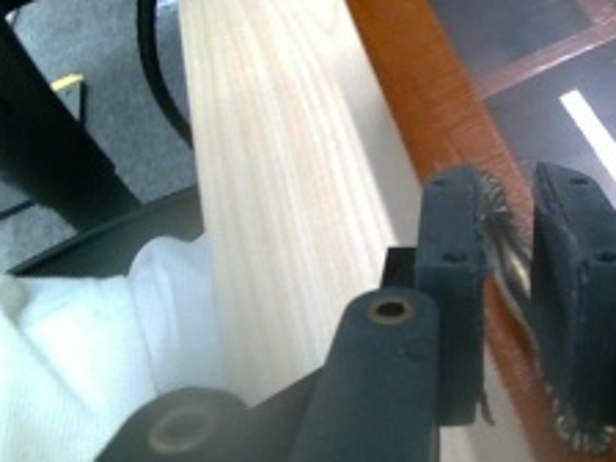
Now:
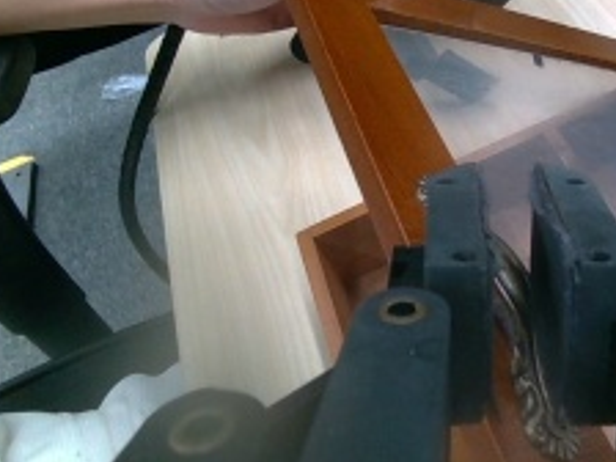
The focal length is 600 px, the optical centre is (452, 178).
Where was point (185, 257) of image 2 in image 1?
[208, 72]
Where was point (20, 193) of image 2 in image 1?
[71, 111]
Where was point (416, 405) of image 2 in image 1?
on the gripper
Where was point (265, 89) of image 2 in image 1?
out of view
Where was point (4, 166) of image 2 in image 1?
[54, 85]
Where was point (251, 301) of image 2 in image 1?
[289, 114]
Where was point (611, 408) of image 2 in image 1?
on the gripper
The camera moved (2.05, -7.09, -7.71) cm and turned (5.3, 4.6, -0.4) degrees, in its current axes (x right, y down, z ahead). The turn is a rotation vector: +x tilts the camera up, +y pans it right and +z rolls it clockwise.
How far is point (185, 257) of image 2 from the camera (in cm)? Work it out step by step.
Same point in image 1: (208, 72)
Lens distortion: small
With the camera's turn undone = (208, 72) rotated by (-5.3, -4.6, 0.4) degrees = (154, 124)
Shift in y = 124 - 257 = -133 px
Pixels from centre = 124 - 178 = -54 px
Depth = (focal length * move down - pixels from centre * move ahead) / shift = (600 * (-7.09) - (-54) * (-7.71)) / (-133) = (-4254 - 416.34) / (-133) = -4670.34 / (-133) = 35.1 cm
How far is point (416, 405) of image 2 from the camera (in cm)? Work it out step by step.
Same point in image 1: it moves with the camera, so can't triangulate
Depth ~ 5.6 cm
